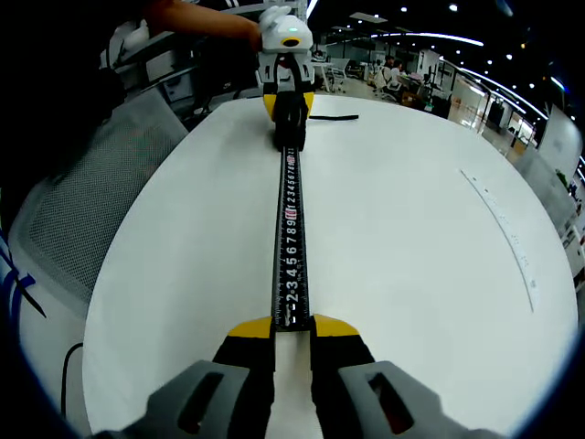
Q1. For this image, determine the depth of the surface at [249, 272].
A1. 6.1 inches

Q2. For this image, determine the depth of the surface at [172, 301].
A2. 5.3 inches

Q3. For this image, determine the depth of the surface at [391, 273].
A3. 6.0 inches

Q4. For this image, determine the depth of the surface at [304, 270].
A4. 5.5 inches

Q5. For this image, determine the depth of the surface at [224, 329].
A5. 4.9 inches

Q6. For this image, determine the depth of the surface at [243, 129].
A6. 13.6 inches

